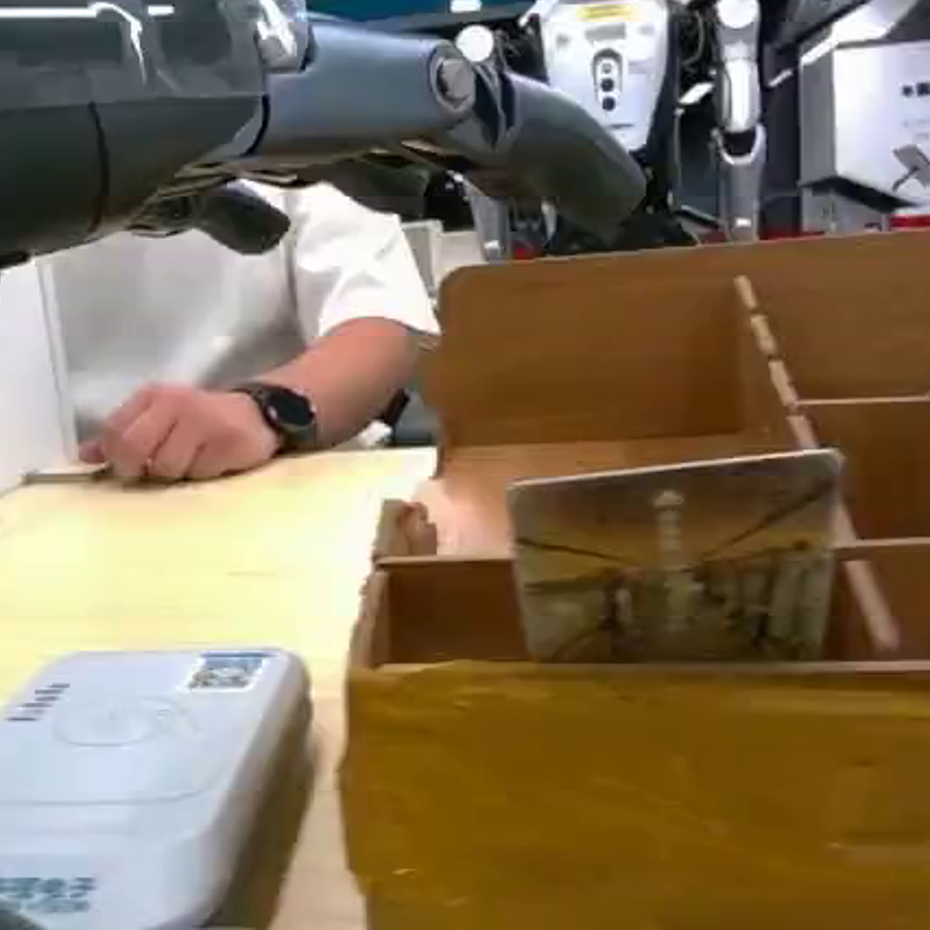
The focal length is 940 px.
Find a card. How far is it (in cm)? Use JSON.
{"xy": [675, 557], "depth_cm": 16.2}
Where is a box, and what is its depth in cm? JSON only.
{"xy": [811, 811], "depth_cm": 16.2}
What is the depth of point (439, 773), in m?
0.173
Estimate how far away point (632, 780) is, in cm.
16.7
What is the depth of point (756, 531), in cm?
15.7
